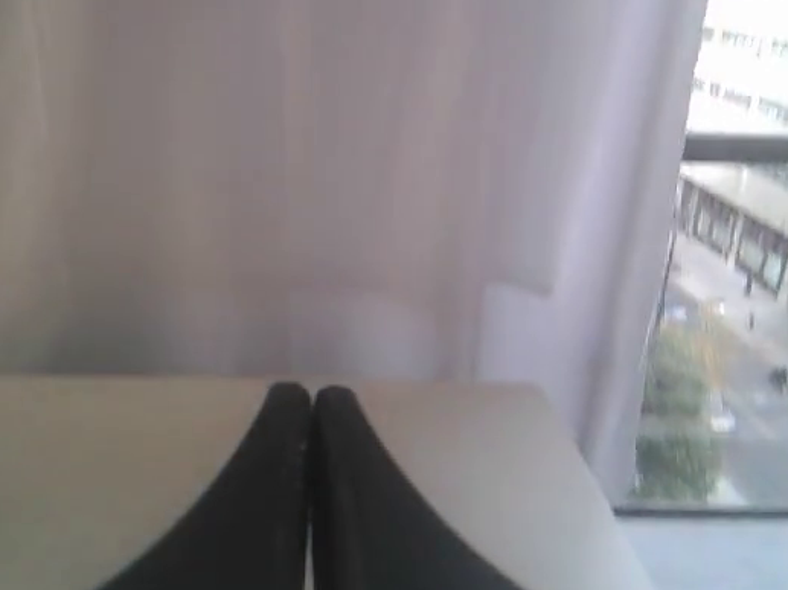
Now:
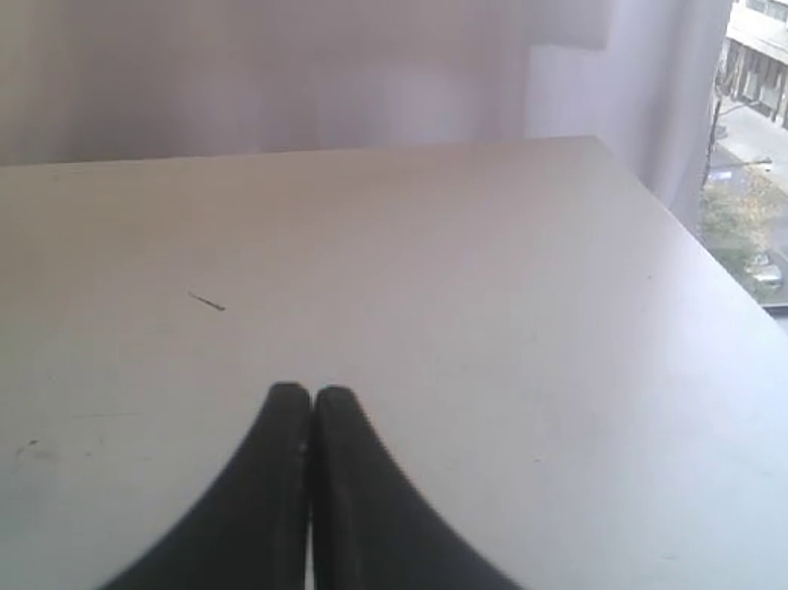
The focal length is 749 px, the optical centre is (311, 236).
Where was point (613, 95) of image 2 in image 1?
[558, 334]
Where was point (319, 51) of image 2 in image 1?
[296, 277]
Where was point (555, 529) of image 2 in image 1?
out of view
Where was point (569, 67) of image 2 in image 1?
[519, 307]
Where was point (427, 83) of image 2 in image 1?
[392, 311]
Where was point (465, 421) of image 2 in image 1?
out of view
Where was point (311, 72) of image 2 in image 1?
[288, 295]
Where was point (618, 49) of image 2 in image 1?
[562, 295]
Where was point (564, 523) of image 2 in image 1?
out of view
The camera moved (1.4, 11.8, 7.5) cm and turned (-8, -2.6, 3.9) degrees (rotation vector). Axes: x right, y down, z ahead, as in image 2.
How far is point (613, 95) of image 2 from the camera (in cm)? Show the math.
Match in image 1: (558, 334)
Lens distortion: small
Without the rotation = (558, 334) rotated by (8, 2.6, -3.9) degrees = (597, 211)
Parallax in y = 211 - 95 = 116 px
Pixels from centre = 211 - 236 = -25 px
Depth = (focal length × move down - pixels from centre × move ahead) / parallax = (749 × 11.8 - (-25) × 7.5) / 116 = (8838.2 - (-187.5)) / 116 = 9025.7 / 116 = 77.8 cm
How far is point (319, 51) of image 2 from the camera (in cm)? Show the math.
Match in image 1: (296, 277)
Lens distortion: small
Without the rotation = (296, 277) rotated by (8, 2.6, -3.9) degrees = (329, 172)
Parallax in y = 172 - 51 = 121 px
Pixels from centre = 172 - 236 = -64 px
Depth = (focal length × move down - pixels from centre × move ahead) / parallax = (749 × 11.8 - (-64) × 7.5) / 121 = (8838.2 - (-480)) / 121 = 9318.2 / 121 = 77.0 cm
